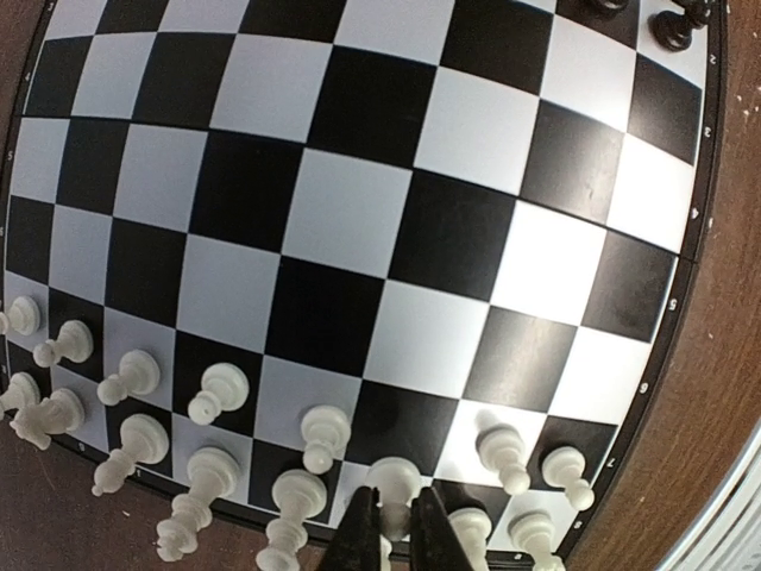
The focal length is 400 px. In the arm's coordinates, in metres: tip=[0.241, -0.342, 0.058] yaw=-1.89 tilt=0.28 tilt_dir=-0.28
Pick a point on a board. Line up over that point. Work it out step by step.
Board: at (357, 179)
Spot straight below the gripper: (395, 504)
Error right in the image ≈ -0.011 m
Error up in the image ≈ 0.083 m
Image right, in the arm's axes = (cos(yaw), sin(yaw)) = (cos(-1.89), sin(-1.89)) = (-0.314, -0.949)
Image up, in the arm's axes = (-sin(yaw), cos(yaw)) = (0.949, -0.314)
Move = error right * image right + error up * image up = -0.011 * (-0.314, -0.949) + 0.083 * (0.949, -0.314) = (0.082, -0.016) m
Target = tip + move = (0.241, -0.342) + (0.082, -0.016) = (0.323, -0.358) m
Length of the move = sqrt(0.082^2 + (-0.016)^2) = 0.084 m
Already lined up (within 0.02 m)? 0.084 >= 0.02, so no
